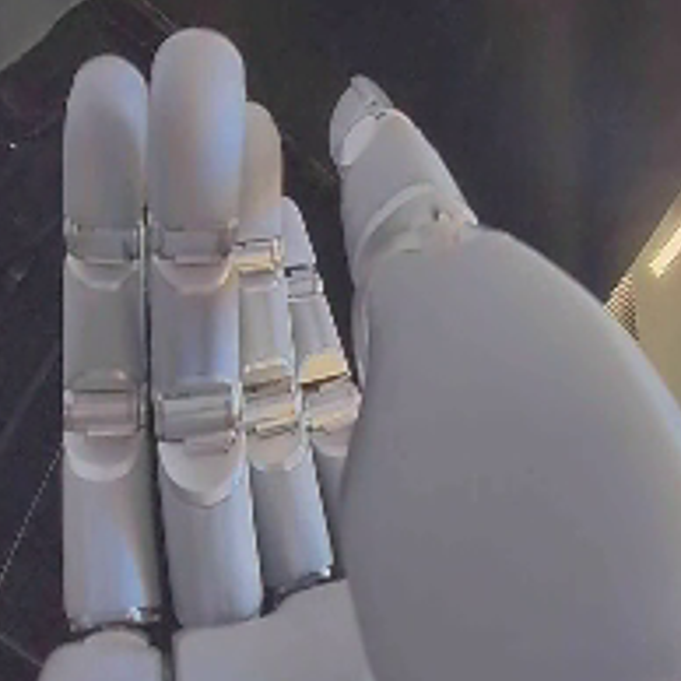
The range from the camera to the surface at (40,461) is six hundred thirty-three millimetres.
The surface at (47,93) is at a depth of seven hundred millimetres.
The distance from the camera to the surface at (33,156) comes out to six hundred seventy-seven millimetres.
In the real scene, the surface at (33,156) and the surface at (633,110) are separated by one thousand one hundred sixty-nine millimetres, point to point.
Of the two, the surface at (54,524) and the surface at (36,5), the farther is the surface at (54,524).
